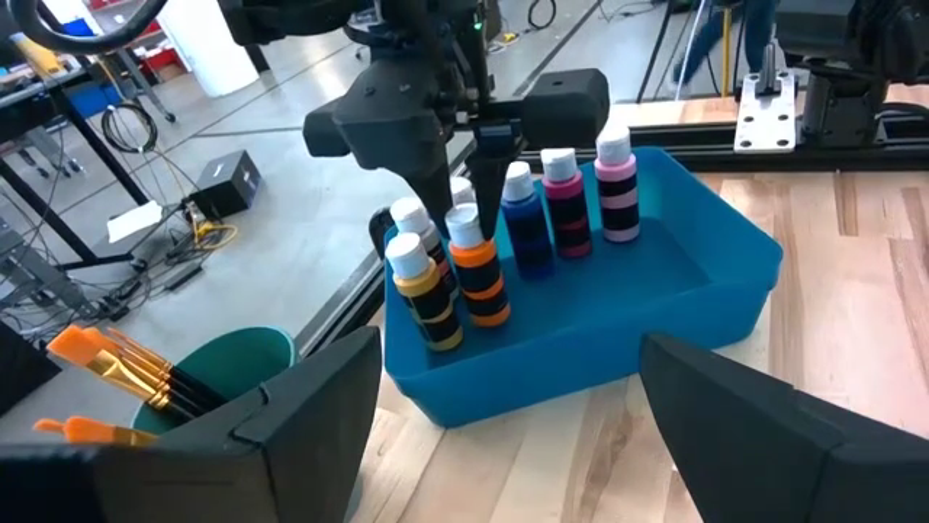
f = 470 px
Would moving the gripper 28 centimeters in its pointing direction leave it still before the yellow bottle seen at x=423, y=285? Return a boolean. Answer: False
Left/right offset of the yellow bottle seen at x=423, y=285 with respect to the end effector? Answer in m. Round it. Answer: Left by 0.04 meters
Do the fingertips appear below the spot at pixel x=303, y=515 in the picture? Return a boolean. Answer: False
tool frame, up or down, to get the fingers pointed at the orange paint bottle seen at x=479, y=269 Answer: Down
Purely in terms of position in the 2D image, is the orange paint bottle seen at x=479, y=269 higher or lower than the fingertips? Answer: Higher
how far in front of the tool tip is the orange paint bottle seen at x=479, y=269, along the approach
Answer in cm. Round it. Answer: Approx. 22 centimeters
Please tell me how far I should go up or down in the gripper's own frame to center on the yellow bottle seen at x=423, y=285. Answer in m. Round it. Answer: Down by 0.07 meters
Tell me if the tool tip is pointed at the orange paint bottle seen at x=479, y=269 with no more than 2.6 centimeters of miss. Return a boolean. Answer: False
